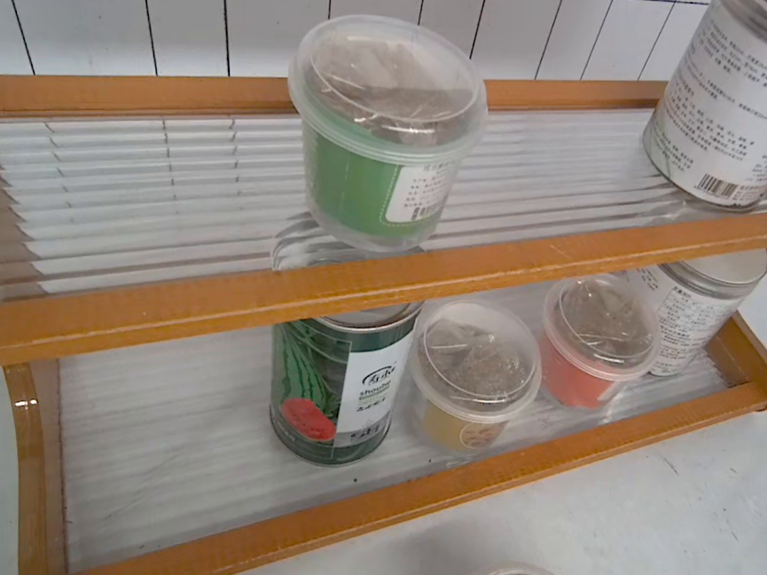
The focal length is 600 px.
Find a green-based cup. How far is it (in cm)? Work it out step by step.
Position in the image: (389, 93)
Endpoints: (323, 227), (420, 26)
Size in the image = sqrt((420 - 323)^2 + (227 - 26)^2) = 223 px
Real size ≈ 8.8 cm
Distance = focal length * real size / size in the image = 600 * 8.8 / 223 = 23.7 cm
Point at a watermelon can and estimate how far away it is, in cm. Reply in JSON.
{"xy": [341, 355], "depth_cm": 27.5}
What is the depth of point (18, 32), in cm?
39.1
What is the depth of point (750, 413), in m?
0.458
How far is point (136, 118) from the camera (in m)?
0.273
